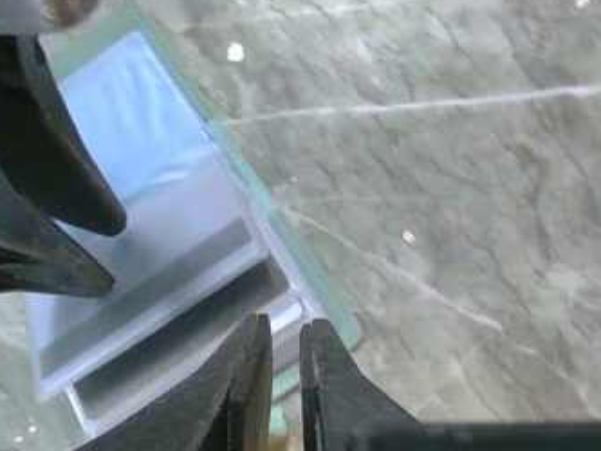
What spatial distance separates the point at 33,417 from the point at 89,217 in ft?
0.300

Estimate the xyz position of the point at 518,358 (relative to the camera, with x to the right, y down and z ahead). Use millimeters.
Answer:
(78, 47, 251)

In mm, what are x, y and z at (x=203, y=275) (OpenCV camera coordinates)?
(-34, 17, 249)

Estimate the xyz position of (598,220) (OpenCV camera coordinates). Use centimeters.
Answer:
(10.7, -0.2, 25.2)

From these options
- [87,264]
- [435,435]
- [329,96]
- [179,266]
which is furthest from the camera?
[329,96]

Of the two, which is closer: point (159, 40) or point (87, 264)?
point (87, 264)

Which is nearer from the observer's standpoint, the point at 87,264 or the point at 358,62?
the point at 87,264

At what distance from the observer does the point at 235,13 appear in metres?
0.280

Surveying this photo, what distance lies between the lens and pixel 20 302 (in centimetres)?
27.9

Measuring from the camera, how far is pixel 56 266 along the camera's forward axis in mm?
205

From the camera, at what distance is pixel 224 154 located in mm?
265

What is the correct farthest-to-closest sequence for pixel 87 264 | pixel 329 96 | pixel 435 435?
pixel 329 96 → pixel 87 264 → pixel 435 435

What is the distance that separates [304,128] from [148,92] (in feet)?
0.198

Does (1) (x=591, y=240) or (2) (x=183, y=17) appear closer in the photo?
(1) (x=591, y=240)

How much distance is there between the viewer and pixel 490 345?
0.829 ft

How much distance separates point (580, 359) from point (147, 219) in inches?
6.40

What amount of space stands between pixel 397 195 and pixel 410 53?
2.14 inches

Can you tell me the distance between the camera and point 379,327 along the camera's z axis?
0.851 ft

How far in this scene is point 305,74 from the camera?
0.273 m

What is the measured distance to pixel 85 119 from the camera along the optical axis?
27.4 centimetres

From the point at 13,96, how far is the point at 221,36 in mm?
111

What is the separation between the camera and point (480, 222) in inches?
10.15

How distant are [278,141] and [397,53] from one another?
5.6cm
